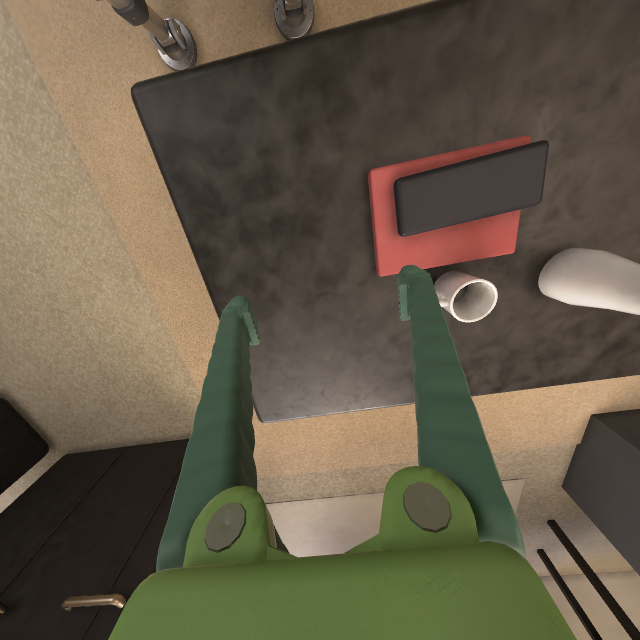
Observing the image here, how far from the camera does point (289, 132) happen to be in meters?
0.338

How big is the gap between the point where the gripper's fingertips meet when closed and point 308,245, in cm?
20.2

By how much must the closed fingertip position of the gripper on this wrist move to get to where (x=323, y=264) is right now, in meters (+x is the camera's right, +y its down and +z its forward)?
(0.002, -0.079, 0.181)

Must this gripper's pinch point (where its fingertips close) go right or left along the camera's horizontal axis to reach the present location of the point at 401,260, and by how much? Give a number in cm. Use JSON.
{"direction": "right", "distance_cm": 13.0}

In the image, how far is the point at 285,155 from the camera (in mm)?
349

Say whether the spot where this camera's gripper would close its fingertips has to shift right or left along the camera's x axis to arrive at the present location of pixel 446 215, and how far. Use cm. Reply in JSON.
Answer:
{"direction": "right", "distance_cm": 17.8}

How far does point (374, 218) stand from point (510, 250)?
8.93 inches

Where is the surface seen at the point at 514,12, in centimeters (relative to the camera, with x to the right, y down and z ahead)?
(23.9, -37.8, 28.6)

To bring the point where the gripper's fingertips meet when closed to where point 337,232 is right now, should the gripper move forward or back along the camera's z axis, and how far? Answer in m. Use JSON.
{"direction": "forward", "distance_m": 0.159}

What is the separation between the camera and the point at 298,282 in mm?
428

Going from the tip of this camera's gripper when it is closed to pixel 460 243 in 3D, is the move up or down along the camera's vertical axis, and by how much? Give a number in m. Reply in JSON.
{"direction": "up", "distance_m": 0.102}

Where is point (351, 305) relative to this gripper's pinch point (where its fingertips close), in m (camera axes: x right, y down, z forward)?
(0.055, -0.008, 0.211)

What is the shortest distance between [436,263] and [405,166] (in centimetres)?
15.3

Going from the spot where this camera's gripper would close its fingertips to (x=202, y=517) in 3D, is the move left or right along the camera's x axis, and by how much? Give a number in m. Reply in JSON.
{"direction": "left", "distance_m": 0.033}

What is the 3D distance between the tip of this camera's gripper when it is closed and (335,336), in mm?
246

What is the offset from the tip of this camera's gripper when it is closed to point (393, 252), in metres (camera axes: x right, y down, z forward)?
(0.115, -0.090, 0.146)

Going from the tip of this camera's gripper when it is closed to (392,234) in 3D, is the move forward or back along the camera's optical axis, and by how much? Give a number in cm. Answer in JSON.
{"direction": "forward", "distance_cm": 13.5}

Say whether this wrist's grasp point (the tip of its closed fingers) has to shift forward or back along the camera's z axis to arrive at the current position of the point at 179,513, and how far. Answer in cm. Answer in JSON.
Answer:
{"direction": "back", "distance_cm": 17.1}

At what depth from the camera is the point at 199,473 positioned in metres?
0.071

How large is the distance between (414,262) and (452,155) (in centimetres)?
15.0
